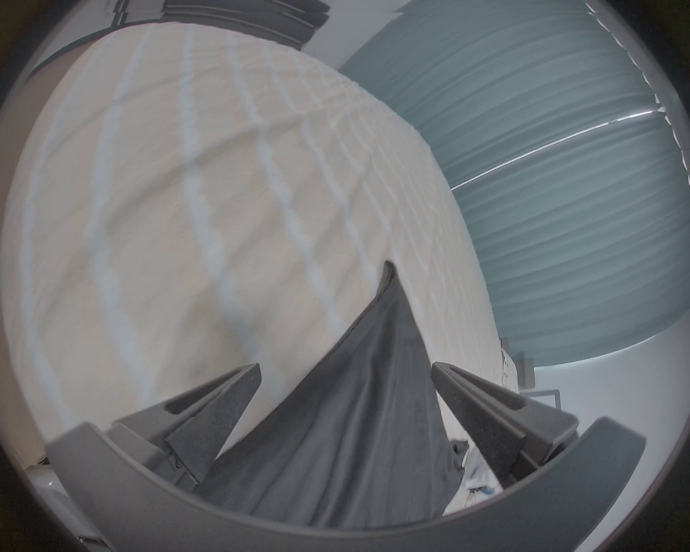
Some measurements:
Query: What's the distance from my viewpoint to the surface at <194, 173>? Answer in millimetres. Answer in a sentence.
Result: Seen from the camera, the surface at <194, 173> lies at a depth of 110mm.
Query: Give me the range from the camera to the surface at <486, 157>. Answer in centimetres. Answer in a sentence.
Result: The surface at <486, 157> is at a depth of 93.0cm.
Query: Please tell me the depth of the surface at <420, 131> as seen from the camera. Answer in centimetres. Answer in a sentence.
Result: Along the camera's viewing axis, the surface at <420, 131> is 113.5cm out.
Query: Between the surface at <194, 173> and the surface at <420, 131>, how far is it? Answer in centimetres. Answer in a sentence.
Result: distance from the surface at <420, 131> to the surface at <194, 173> is roughly 160.4cm
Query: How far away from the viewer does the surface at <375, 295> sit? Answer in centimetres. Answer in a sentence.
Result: Measured from the camera, the surface at <375, 295> is 21.7cm away.
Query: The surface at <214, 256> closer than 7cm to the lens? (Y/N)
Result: N
